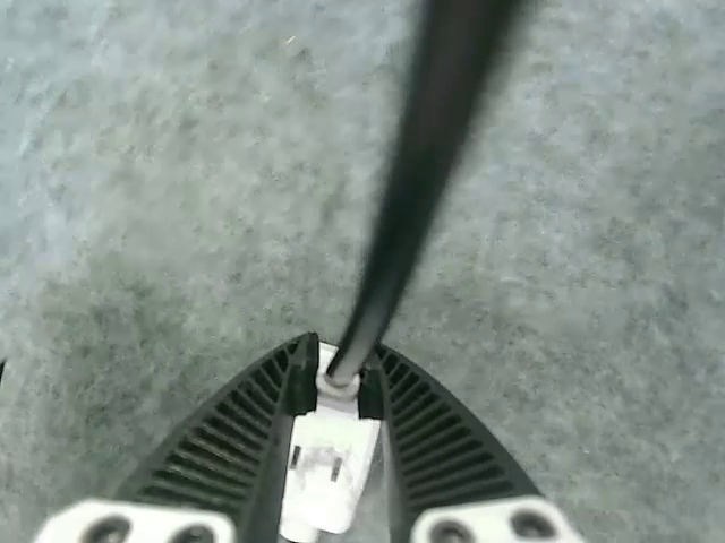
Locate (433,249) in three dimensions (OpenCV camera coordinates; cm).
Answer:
(2.0, -0.7, 16.7)

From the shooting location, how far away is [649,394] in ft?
0.513

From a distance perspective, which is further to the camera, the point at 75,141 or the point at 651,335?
the point at 75,141

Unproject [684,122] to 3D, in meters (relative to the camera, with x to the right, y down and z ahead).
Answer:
(0.100, -0.048, 0.164)

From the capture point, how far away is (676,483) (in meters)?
0.153

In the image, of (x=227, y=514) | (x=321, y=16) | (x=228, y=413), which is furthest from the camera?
(x=321, y=16)

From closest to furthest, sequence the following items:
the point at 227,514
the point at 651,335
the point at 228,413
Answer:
1. the point at 227,514
2. the point at 228,413
3. the point at 651,335

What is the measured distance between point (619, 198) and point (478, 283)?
0.052m

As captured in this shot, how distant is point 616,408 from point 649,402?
0.010 metres

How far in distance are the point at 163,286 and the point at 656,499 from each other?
0.554ft

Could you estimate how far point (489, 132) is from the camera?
16.9cm

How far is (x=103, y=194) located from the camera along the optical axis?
0.178 metres

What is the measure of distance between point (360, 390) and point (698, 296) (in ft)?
0.372

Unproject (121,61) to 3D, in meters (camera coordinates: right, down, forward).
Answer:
(-0.090, -0.075, 0.183)

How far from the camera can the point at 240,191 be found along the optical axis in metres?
0.174

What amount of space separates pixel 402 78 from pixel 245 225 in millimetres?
73

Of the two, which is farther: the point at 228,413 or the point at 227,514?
the point at 228,413

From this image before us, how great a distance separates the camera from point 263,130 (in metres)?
0.176

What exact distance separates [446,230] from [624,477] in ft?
0.303

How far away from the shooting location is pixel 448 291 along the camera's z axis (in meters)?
0.165

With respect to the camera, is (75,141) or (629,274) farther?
(75,141)

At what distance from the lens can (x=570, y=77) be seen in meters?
0.169

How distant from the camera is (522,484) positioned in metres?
0.083
